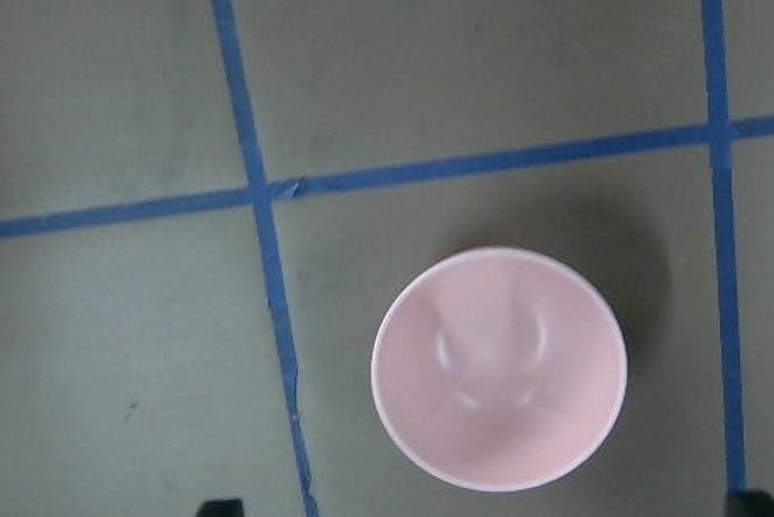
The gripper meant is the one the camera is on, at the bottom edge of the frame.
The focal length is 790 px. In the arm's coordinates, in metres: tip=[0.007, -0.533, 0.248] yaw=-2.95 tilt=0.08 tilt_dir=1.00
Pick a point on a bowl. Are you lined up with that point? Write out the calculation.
Bowl: at (498, 350)
Going straight down, the gripper lands at: (475, 268)
Offset right in the picture ≈ 0.011 m
Offset up in the picture ≈ -0.046 m
Picture right, in the arm's axes = (cos(yaw), sin(yaw)) = (cos(-2.95), sin(-2.95)) = (-0.982, -0.190)
Picture up, in the arm's axes = (-sin(yaw), cos(yaw)) = (0.190, -0.982)
Move = offset right × picture right + offset up × picture up = 0.011 × (-0.982, -0.190) + (-0.046) × (0.190, -0.982) = (-0.020, 0.043) m
New position = tip + move = (0.007, -0.533) + (-0.020, 0.043) = (-0.013, -0.490) m
Distance to move = √((-0.020)² + 0.043²) = 0.047 m
Lined up (within 0.02 m)? 0.047 ≥ 0.02, so no
